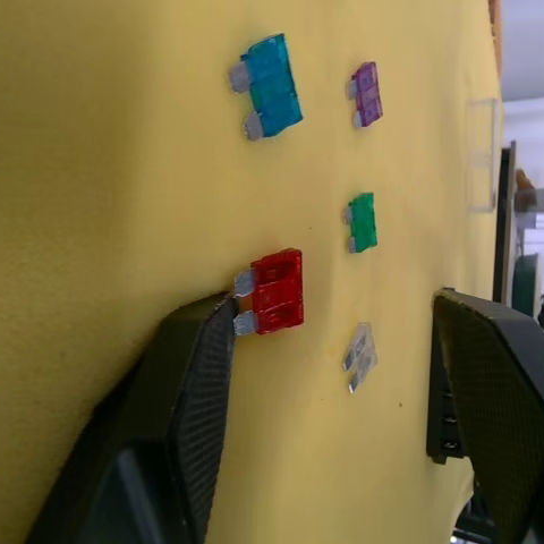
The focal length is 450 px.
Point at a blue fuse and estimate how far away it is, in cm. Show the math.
Location: (262, 73)
Edges: (254, 44), (274, 135)
Size in pixels = sqrt((274 - 254)^2 + (135 - 44)^2) = 93 px
Real size: about 1.9 cm
Depth = focal length * real size / size in pixels = 450 * 1.9 / 93 = 9.2 cm
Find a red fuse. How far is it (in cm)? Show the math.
Location: (272, 280)
Edges: (266, 256), (269, 332)
Size in pixels = sqrt((269 - 266)^2 + (332 - 256)^2) = 76 px
Real size: about 1.7 cm
Depth = focal length * real size / size in pixels = 450 * 1.7 / 76 = 10.1 cm
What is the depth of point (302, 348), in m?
0.121
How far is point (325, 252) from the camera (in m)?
0.134
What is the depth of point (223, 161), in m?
0.094
